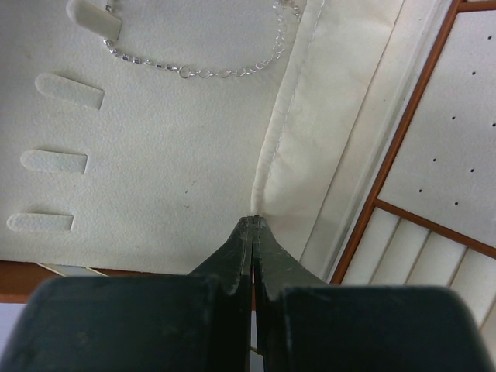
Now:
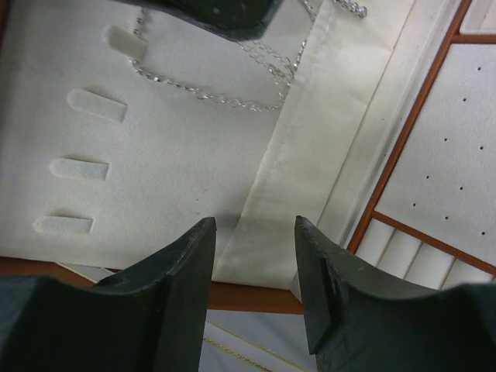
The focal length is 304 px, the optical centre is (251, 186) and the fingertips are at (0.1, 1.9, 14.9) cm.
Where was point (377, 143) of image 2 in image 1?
[379, 127]
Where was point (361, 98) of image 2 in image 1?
[361, 79]
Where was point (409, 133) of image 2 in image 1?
[413, 114]
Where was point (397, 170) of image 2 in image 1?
[400, 155]
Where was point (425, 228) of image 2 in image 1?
[432, 215]
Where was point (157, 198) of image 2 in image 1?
[142, 192]
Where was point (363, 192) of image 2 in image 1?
[365, 180]
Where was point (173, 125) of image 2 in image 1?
[155, 111]
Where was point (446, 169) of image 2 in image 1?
[455, 150]
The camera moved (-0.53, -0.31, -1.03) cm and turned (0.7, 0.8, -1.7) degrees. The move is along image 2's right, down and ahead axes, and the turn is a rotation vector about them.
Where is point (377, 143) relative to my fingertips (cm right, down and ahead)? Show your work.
Match in image 1: (379, 127)
Lens distortion: small
Without the rotation = (379, 127) rotated by (-0.7, -0.8, 1.7) degrees = (375, 135)
Parallax in y = 135 - 143 = -8 px, too small to triangulate
Depth: about 16.0 cm
Right of the camera = (x - centre x) * depth / focal length = (377 - 251) * 16.0 / 304 = 6.6 cm
Down from the camera = (y - centre y) * depth / focal length = (143 - 186) * 16.0 / 304 = -2.3 cm
From the fingertips = (right, down, depth) - fingertips = (6.6, -2.3, 16.0) - (0.1, 1.9, 14.9) = (6.5, -4.2, 1.1) cm
Is that point where the fingertips would close? no
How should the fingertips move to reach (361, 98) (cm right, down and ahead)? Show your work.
Match in image 1: (361, 79)
Lens distortion: small, but there's too little parallax to triangulate reliably
Depth: about 16.3 cm
Right of the camera = (x - centre x) * depth / focal length = (361 - 251) * 16.3 / 304 = 5.9 cm
Down from the camera = (y - centre y) * depth / focal length = (98 - 186) * 16.3 / 304 = -4.7 cm
From the fingertips = (right, down, depth) - fingertips = (5.9, -4.7, 16.3) - (0.1, 1.9, 14.9) = (5.8, -6.6, 1.4) cm
Is that point where the fingertips would close? no
